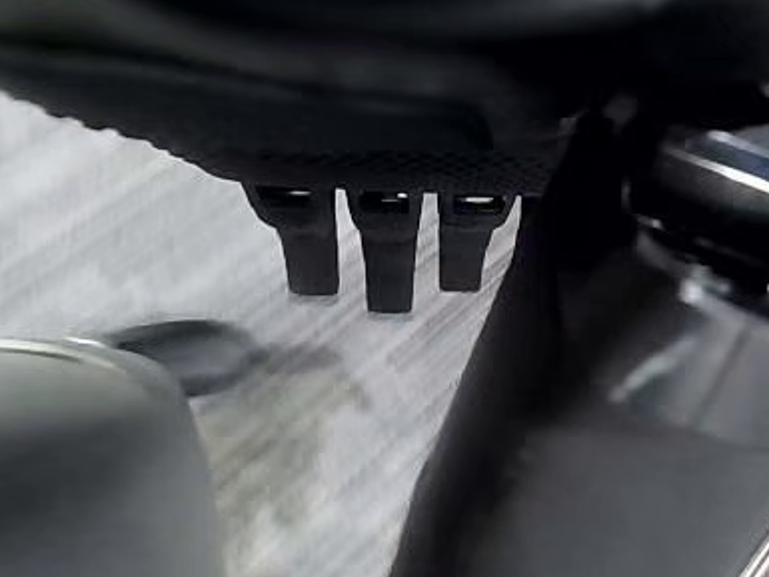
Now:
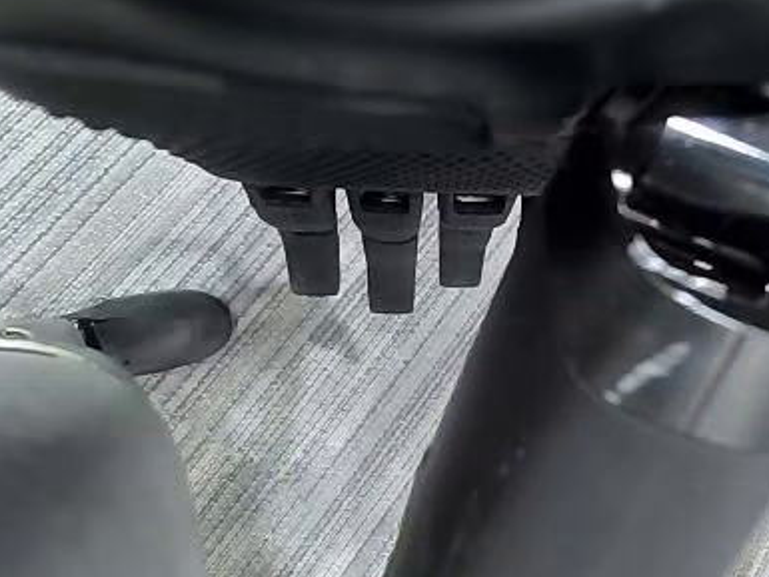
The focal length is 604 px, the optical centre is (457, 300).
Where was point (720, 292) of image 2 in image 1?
on the gripper
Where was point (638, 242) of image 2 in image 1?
on the gripper
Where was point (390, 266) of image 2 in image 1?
on the gripper
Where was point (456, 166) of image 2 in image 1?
on the gripper
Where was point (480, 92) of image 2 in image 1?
on the gripper
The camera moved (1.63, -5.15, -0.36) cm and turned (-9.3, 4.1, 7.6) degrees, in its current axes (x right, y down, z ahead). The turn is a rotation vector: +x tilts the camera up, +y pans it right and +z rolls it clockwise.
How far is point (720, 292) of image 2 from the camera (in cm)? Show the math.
In image 1: it moves with the camera, so can't triangulate
Depth ≈ 5.6 cm
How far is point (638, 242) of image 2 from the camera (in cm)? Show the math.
In image 1: it moves with the camera, so can't triangulate
Depth ≈ 5.5 cm
